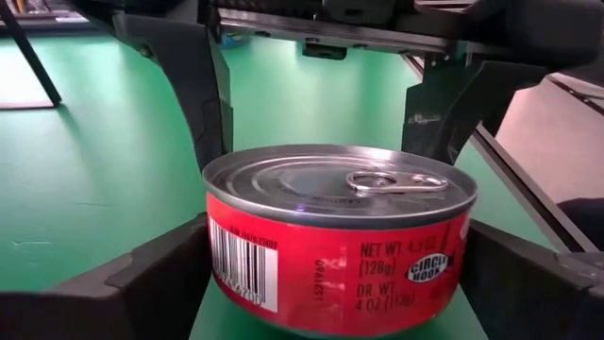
Tell me the distance from the camera to the point at (169,16). Answer in cm.
Answer:
9.8
I'd like to know how much farther the point at (238,95) is than the point at (483,76) from where the camera is. Answer in cm.
Answer:
18.1
Could you estimate how far the point at (303,254) is from the camera? Answer in cm.
Answer:
6.8
